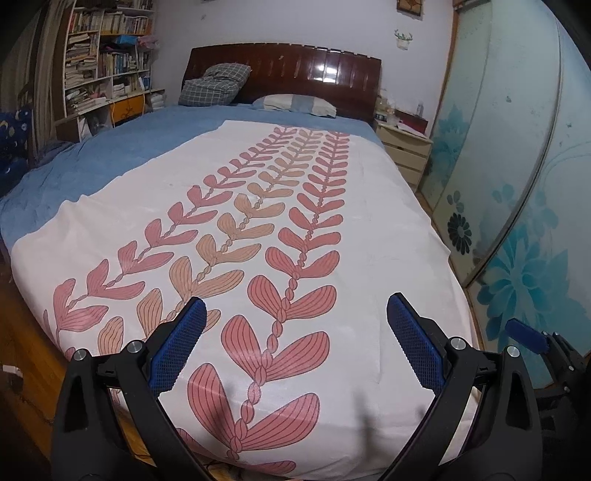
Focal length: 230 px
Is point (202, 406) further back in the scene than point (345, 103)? Nope.
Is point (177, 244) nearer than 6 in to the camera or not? Nope.
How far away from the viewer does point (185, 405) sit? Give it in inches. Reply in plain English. 5.0 in, roughly.
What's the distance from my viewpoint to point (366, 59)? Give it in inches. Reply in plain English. I'd say 55.8 in.
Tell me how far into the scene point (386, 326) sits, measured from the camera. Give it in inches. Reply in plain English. Roughly 8.8 in from the viewpoint.
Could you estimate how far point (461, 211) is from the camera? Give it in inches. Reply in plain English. About 44.7 in.
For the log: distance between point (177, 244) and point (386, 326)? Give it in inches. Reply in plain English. The distance is about 12.4 in.
